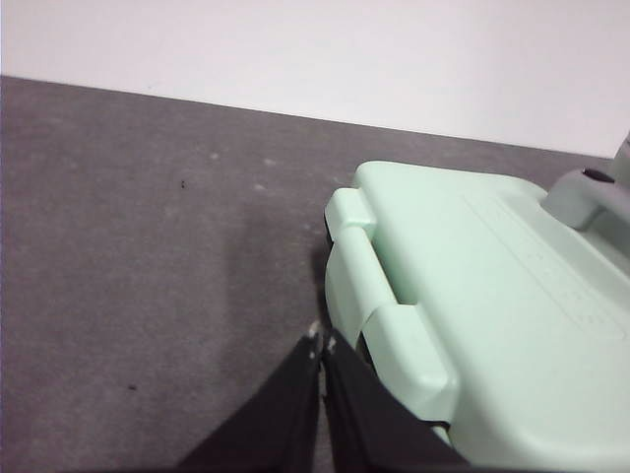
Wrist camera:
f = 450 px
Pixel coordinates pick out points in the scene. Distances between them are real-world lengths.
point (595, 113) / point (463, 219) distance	679 millimetres
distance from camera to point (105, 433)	217 millimetres
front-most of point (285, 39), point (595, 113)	Point (285, 39)
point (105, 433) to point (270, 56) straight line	563 millimetres
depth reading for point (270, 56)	652 millimetres
